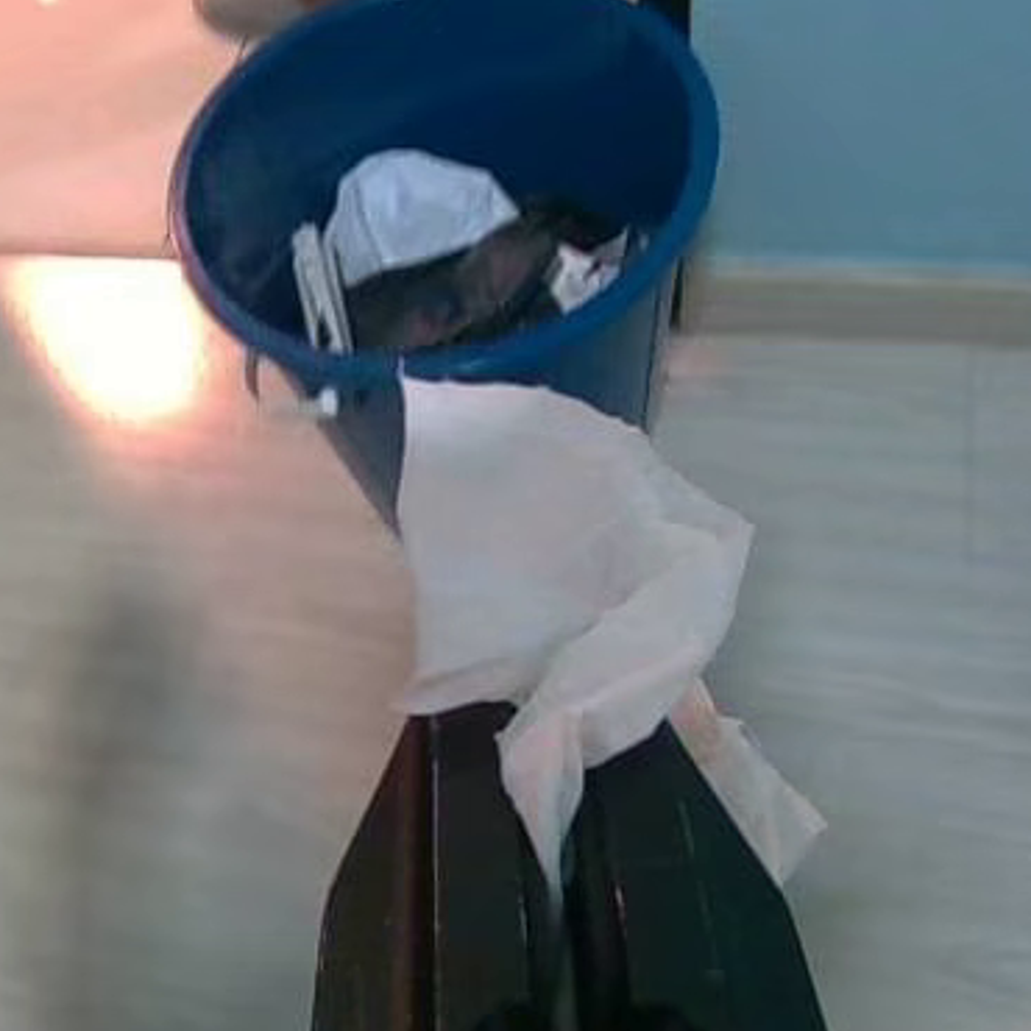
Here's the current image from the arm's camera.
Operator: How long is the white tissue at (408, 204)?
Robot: It measures roughly 110 millimeters.
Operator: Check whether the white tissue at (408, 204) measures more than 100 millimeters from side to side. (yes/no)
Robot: no
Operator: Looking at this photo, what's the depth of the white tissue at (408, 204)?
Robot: Somewhere near 705 millimeters.
